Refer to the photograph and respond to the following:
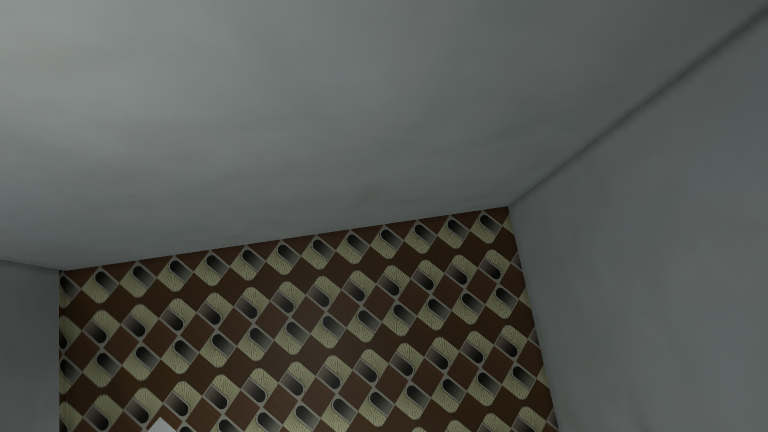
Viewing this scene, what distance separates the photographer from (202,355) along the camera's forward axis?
2343mm

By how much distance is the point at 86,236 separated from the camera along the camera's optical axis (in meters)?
1.826

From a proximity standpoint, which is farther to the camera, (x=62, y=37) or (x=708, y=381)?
(x=708, y=381)

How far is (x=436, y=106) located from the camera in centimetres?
117.1

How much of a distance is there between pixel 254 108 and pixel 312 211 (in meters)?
1.020

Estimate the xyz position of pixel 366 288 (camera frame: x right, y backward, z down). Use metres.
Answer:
(-0.097, -2.472, 0.402)

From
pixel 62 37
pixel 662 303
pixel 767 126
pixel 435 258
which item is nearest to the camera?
pixel 62 37

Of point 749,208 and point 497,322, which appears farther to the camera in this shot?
point 497,322

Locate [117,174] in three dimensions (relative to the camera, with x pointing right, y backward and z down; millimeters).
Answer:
(-756, -1266, -118)

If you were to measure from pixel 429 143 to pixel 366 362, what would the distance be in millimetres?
1415

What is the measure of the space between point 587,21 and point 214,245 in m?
2.058

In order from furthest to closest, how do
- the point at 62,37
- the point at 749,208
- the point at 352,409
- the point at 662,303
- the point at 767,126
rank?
1. the point at 352,409
2. the point at 662,303
3. the point at 749,208
4. the point at 767,126
5. the point at 62,37

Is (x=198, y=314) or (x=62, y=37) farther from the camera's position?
(x=198, y=314)

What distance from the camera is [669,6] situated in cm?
89.7

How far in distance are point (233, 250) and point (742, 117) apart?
2.243 m

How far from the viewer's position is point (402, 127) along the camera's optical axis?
4.159 ft

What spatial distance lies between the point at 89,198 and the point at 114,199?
0.226 ft

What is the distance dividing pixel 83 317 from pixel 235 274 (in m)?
0.804

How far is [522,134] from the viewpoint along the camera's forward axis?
1483 mm

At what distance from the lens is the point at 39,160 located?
1106 mm

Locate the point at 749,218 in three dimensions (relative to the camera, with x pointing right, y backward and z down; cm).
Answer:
(88.4, -108.0, 0.6)

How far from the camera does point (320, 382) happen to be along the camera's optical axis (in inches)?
92.39

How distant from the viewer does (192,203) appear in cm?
163.0
